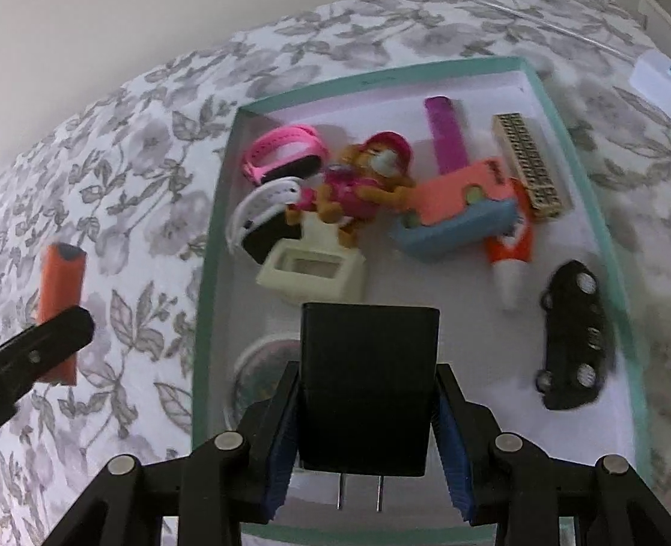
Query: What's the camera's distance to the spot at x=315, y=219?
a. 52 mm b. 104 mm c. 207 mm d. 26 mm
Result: c
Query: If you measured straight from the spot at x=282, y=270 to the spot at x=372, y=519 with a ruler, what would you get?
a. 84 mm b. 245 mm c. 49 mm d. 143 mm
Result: d
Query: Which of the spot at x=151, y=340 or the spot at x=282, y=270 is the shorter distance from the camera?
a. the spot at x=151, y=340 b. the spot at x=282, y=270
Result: b
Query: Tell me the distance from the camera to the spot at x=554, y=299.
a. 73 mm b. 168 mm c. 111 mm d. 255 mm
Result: b
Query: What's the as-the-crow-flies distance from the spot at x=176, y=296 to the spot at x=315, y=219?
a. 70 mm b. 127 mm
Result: b
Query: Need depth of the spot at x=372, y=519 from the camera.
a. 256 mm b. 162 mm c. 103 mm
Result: b
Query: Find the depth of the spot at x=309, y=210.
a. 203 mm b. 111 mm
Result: a
